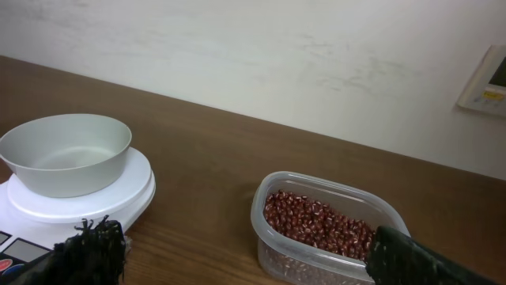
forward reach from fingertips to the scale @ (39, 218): 11.9 cm
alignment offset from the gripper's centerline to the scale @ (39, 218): 20.4 cm to the left, 9.7 cm down
